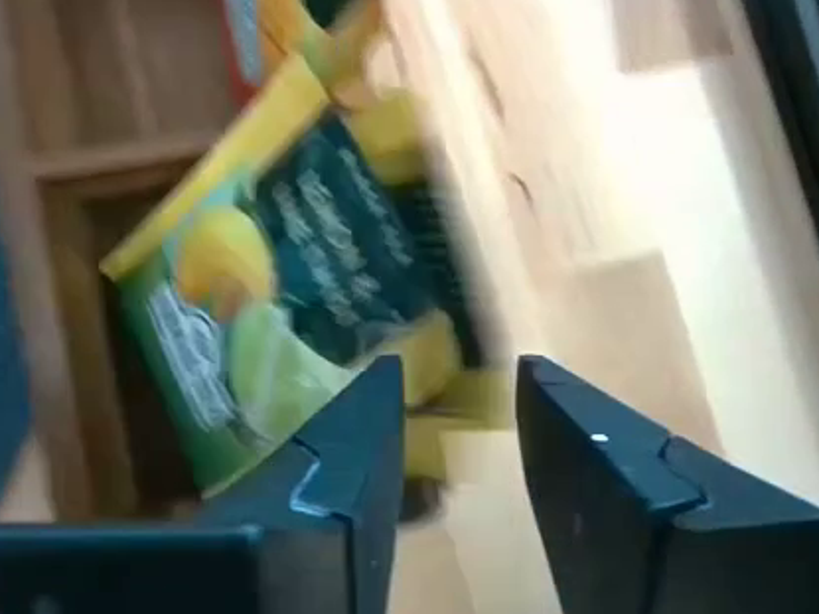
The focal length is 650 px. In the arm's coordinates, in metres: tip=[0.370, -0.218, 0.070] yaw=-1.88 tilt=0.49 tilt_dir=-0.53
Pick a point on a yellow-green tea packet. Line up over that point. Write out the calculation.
Yellow-green tea packet: pixel (300, 275)
Where the gripper would land: (419, 380)
Offset right in the picture ~ -0.030 m
Offset up in the picture ~ 0.021 m
Picture right, in the arm's axes = (cos(yaw), sin(yaw)) = (cos(-1.88), sin(-1.88)) = (-0.304, -0.953)
Picture up, in the arm's axes = (-sin(yaw), cos(yaw)) = (0.953, -0.304)
Move = offset right * picture right + offset up * picture up = -0.030 * (-0.304, -0.953) + 0.021 * (0.953, -0.304) = (0.029, 0.022) m
New position = tip + move = (0.370, -0.218) + (0.029, 0.022) = (0.399, -0.196) m
Length of the move = sqrt(0.029**2 + 0.022**2) = 0.036 m
Lined up before moving (within 0.02 m)? 0.036 >= 0.02, so no
